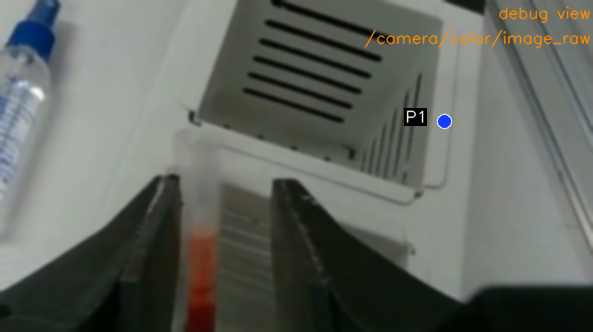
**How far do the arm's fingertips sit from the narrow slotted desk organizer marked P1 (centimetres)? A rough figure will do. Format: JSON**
{"result_cm": 10}

